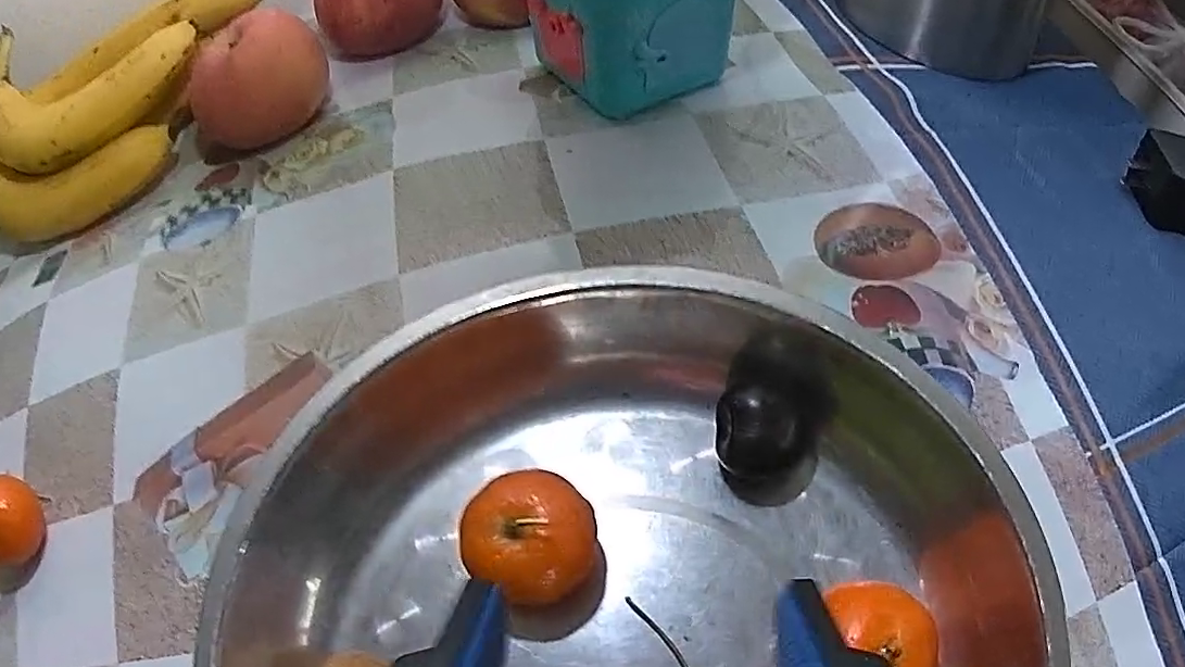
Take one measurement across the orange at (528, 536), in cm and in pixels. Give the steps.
Actual span ~ 3.5 cm
Opposite edges: (481, 489), (577, 585)
Span in the image = sqrt((577 - 481)**2 + (585 - 489)**2) = 136 px
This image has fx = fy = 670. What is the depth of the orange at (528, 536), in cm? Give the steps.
Depth = focal length * actual span / span in the image = 670 * 3.5 / 136 = 17.2 cm
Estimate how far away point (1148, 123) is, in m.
0.297
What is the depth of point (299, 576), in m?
0.174
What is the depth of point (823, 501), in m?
0.197
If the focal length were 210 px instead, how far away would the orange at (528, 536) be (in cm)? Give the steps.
Depth = focal length * actual span / span in the image = 210 * 3.5 / 136 = 5.4 cm
